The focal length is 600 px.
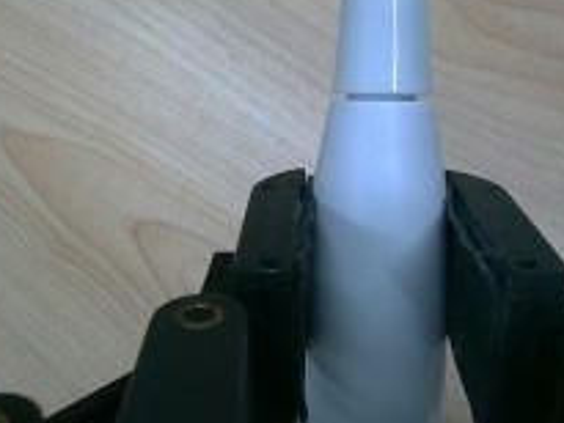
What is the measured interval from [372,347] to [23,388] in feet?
0.397

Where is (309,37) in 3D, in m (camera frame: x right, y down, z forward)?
(0.009, -0.055, 0.184)

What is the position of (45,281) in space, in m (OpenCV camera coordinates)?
(-0.068, 0.020, 0.180)

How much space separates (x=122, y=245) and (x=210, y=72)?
5.9 centimetres

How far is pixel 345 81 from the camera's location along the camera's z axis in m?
0.095

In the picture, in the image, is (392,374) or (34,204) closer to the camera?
(392,374)

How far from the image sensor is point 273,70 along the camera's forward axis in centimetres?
18.3

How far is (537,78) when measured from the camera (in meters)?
0.169

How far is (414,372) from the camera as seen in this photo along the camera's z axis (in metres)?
0.094

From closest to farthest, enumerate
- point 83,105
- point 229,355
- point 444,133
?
point 229,355 < point 444,133 < point 83,105

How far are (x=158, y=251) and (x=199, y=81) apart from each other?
5.4cm

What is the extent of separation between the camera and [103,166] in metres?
0.185

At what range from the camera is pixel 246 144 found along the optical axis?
0.589ft

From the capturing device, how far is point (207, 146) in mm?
181

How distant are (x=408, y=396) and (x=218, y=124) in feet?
0.365

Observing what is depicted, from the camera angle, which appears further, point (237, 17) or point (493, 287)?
point (237, 17)

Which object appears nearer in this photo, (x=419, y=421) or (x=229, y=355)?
(x=229, y=355)

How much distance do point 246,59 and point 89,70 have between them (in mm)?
51

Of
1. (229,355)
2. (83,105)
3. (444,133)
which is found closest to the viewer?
(229,355)

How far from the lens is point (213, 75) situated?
18.6 centimetres

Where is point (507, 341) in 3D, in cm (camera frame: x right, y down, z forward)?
(2.8, 1.6, 7.3)

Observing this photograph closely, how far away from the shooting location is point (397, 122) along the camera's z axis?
3.61 inches
